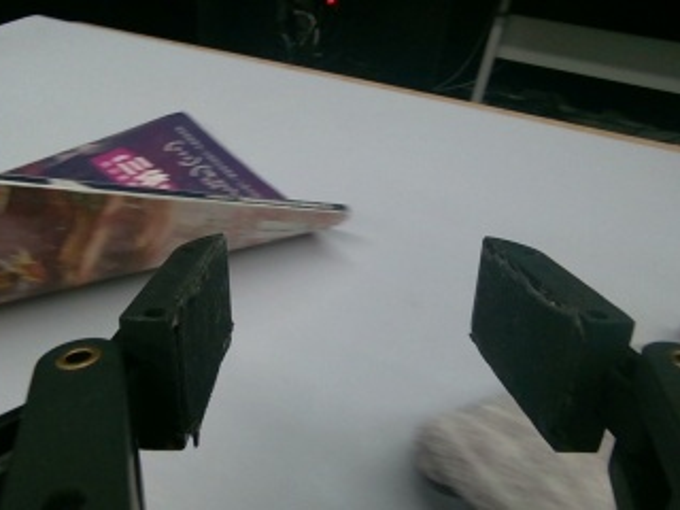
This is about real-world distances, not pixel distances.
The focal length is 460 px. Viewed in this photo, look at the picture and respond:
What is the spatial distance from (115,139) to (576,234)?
12.57 inches

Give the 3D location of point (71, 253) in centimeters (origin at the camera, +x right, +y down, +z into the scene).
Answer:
(-11.9, 0.0, 19.7)

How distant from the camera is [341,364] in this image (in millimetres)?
216

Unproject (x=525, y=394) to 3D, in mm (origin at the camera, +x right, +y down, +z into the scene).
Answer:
(33, 25, 84)

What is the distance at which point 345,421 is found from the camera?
19.6 cm

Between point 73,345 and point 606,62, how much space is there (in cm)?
188.4

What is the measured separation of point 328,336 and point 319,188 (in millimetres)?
126

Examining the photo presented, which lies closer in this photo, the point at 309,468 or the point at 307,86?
the point at 309,468

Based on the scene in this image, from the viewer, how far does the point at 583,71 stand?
63.53 inches

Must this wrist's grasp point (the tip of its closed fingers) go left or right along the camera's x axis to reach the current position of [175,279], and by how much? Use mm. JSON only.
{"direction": "left", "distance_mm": 32}

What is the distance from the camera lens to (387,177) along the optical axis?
0.333 meters

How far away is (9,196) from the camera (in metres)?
0.168

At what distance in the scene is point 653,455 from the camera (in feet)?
0.208

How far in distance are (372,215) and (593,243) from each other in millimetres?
138

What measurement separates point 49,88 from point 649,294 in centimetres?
49.1

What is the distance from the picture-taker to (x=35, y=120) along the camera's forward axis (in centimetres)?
36.2

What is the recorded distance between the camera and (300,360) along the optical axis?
0.708 feet

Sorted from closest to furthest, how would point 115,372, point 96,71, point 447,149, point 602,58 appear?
1. point 115,372
2. point 447,149
3. point 96,71
4. point 602,58

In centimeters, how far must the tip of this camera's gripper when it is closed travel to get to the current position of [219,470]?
11.2

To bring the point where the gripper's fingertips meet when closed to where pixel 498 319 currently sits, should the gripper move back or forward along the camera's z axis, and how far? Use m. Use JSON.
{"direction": "back", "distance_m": 0.020}

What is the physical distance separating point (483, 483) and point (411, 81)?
67.64 inches

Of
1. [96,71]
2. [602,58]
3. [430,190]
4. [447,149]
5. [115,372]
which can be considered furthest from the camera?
[602,58]

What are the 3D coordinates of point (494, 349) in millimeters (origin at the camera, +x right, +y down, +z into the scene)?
(31, 19, 94)

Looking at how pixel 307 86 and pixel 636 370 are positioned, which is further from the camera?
pixel 307 86

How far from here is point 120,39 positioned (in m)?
0.505

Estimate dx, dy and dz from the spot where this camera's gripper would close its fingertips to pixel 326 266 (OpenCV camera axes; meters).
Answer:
(-0.011, 0.000, 0.150)

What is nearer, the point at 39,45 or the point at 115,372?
the point at 115,372
